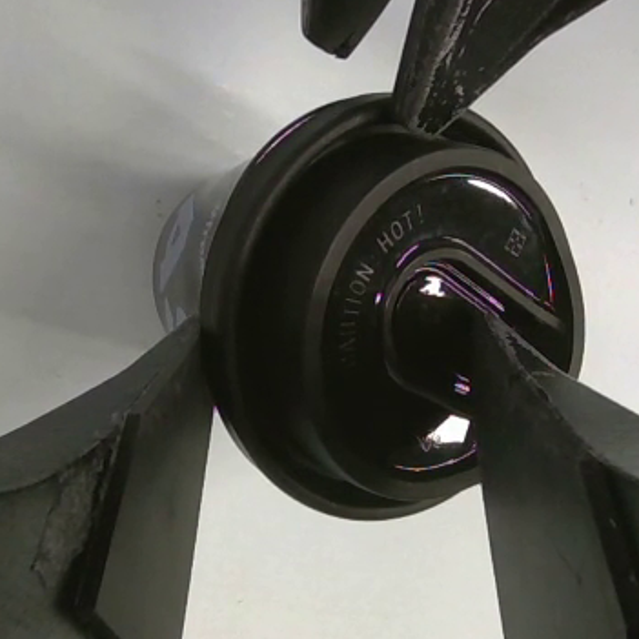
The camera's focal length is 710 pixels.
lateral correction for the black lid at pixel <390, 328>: right by 1 cm
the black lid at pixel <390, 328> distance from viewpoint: 13 cm
